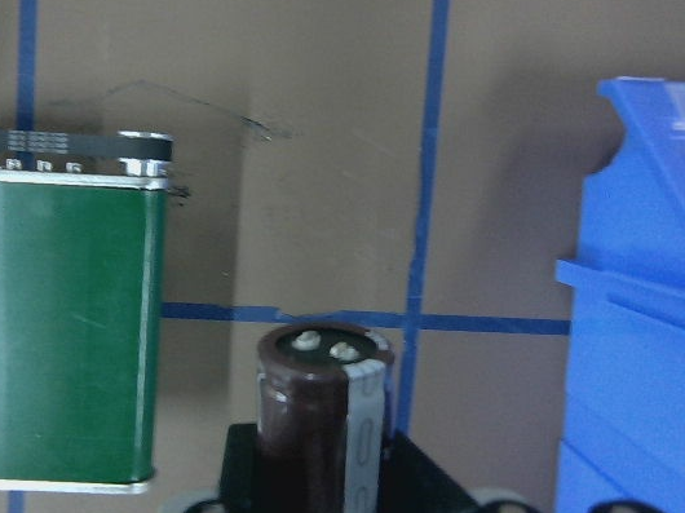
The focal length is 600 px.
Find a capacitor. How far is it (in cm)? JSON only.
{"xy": [325, 380], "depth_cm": 12.2}
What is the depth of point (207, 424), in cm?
37.8
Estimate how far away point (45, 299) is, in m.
0.296
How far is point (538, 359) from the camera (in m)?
0.385
